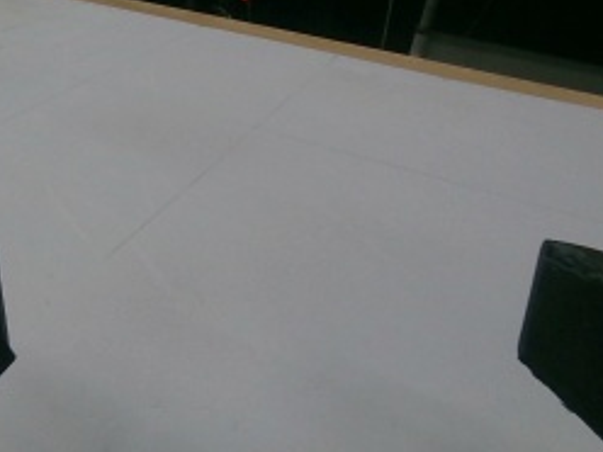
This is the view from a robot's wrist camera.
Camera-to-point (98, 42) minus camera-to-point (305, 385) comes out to 220mm.
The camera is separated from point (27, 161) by 238mm.
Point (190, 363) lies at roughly 160mm from the camera.
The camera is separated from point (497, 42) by 1508mm.
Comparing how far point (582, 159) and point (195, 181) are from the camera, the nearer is point (195, 181).
